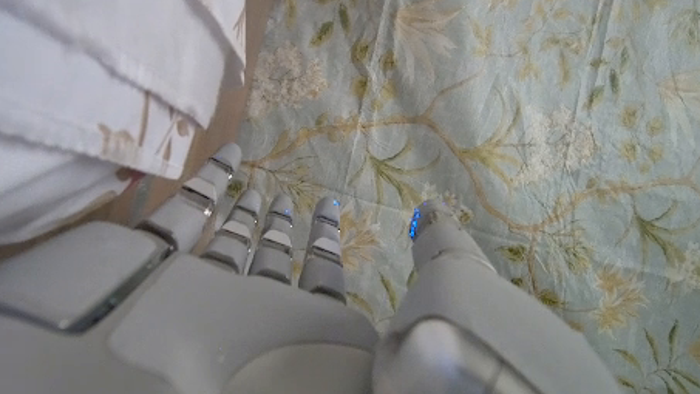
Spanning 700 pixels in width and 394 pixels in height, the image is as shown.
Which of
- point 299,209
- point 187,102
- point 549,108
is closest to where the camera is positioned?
point 187,102

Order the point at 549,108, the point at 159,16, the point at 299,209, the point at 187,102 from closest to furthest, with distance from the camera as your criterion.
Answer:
the point at 159,16, the point at 187,102, the point at 299,209, the point at 549,108

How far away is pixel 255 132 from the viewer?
0.49m

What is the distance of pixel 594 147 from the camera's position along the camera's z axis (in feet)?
1.92

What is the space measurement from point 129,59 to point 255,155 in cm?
42.8

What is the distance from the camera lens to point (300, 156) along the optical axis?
0.50 meters

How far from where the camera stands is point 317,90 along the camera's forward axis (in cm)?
50.9

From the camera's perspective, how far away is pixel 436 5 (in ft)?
1.71

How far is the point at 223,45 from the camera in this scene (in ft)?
0.46

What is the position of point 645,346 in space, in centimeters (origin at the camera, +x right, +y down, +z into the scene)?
(44.7, 21.4, 60.1)

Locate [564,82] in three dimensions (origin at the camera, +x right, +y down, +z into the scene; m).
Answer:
(0.319, -0.160, 0.575)

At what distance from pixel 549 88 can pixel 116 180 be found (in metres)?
0.61

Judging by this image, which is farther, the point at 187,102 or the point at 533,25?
the point at 533,25

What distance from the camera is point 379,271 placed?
0.52m

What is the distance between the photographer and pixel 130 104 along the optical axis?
0.262ft

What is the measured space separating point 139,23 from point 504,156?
544 mm

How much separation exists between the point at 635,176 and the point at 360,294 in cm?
45.9

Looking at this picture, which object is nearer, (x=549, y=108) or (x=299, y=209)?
(x=299, y=209)

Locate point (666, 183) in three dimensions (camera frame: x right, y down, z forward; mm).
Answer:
(482, -20, 610)

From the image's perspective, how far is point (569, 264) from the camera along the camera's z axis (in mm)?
573

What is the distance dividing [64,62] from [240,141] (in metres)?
0.45

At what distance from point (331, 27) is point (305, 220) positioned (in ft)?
0.89
